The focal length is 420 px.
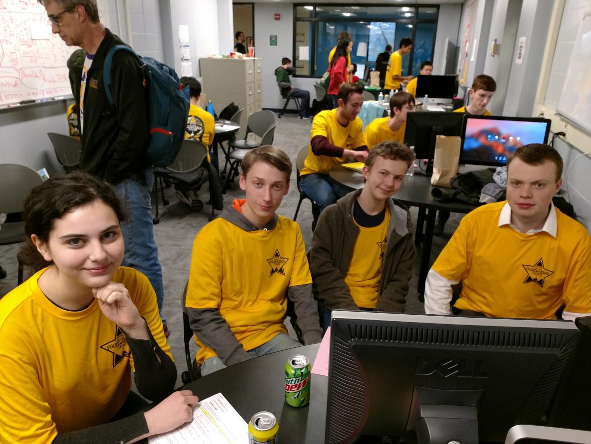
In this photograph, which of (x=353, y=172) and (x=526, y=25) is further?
(x=526, y=25)

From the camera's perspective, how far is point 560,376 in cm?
70

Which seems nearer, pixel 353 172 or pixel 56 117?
pixel 353 172

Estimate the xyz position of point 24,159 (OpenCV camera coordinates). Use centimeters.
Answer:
(-231, -54, 362)

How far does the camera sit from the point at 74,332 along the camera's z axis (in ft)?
3.41

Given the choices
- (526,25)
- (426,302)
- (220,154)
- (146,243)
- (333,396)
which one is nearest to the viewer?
(333,396)

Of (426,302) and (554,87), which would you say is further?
(554,87)

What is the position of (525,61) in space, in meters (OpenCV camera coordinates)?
(1.99, -1.39, 3.68)

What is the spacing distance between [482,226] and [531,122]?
1283 mm

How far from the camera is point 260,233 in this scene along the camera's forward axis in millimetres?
1526

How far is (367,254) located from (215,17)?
676 cm

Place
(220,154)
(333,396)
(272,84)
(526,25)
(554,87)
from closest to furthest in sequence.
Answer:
(333,396)
(554,87)
(526,25)
(220,154)
(272,84)

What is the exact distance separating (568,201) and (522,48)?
2.11 meters

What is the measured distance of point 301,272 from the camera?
5.19ft

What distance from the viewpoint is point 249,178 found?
5.15 ft

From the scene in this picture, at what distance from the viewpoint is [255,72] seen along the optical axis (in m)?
7.60

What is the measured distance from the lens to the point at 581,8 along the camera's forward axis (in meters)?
2.66

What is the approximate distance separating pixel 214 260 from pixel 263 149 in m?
0.46

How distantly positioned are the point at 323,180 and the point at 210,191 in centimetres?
137

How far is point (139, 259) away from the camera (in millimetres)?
2141

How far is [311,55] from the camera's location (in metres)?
10.2

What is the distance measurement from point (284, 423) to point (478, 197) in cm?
191

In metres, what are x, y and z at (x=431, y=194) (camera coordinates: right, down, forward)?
(0.81, -0.16, 2.54)
